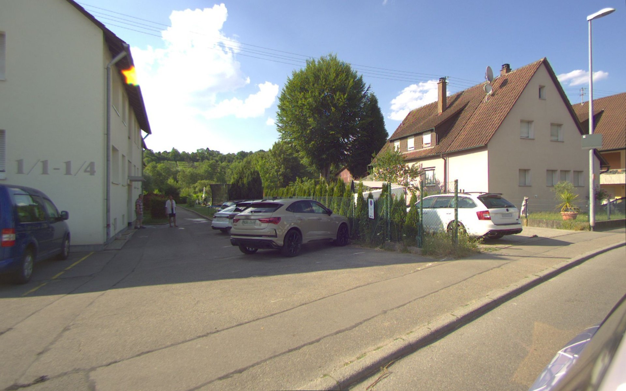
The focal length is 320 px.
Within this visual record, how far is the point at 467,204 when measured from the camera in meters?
9.43

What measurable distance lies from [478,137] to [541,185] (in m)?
4.84

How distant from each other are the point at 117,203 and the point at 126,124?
15.3 ft

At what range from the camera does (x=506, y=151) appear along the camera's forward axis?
18934 mm

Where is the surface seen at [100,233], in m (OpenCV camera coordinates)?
(-6.45, 1.25, 10.02)

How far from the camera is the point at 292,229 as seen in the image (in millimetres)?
8603

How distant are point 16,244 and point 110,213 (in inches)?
233

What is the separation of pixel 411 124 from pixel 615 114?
19.8 metres

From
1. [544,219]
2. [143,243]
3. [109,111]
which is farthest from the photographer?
[544,219]

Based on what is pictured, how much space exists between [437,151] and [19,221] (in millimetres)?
21948

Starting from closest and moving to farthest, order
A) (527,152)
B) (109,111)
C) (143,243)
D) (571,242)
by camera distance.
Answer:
1. (571,242)
2. (109,111)
3. (143,243)
4. (527,152)

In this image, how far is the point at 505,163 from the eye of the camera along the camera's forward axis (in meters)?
18.9

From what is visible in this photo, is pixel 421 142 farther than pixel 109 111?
Yes

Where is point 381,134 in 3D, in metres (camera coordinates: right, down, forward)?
(9.71, -7.27, 42.89)

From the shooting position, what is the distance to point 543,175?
1987cm

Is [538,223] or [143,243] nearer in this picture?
[143,243]

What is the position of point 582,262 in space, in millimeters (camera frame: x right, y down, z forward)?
(6044, 1501, 7147)

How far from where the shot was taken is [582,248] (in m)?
8.50

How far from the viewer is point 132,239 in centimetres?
1325

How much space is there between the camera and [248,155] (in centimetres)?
7009

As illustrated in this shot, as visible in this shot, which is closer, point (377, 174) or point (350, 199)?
point (350, 199)

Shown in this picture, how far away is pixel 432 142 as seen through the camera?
77.2ft

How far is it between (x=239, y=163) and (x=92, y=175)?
60.0 m
